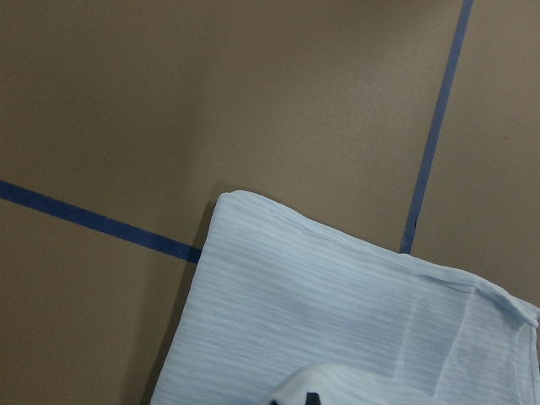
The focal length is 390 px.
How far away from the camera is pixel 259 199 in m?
0.275

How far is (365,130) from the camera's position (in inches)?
12.21

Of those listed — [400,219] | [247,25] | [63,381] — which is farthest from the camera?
[400,219]

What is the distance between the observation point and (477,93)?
1.134ft

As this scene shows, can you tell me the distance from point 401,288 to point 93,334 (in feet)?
0.720

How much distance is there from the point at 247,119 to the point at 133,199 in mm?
97

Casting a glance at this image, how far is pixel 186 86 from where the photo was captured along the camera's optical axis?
10.65 inches

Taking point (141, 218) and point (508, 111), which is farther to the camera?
point (508, 111)

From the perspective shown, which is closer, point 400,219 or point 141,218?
point 141,218

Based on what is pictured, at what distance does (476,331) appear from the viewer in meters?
0.319

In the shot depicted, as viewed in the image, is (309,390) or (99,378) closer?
(99,378)

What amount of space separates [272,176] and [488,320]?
216 mm

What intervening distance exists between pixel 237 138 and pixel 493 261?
0.241m

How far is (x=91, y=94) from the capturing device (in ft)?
0.828

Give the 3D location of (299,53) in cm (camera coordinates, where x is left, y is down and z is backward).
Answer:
(-2.2, -11.5, -29.8)

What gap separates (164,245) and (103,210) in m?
0.044

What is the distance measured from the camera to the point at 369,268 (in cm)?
29.7

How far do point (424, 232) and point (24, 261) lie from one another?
0.931 ft

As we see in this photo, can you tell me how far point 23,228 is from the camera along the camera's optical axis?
23.4cm

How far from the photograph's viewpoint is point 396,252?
1.008ft

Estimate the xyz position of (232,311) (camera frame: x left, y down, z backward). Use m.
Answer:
(0.025, 0.072, -0.263)

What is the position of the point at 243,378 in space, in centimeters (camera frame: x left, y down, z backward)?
(1.8, 11.7, -26.4)

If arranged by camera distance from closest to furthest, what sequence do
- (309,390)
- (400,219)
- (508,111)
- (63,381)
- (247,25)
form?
(63,381) → (309,390) → (247,25) → (400,219) → (508,111)
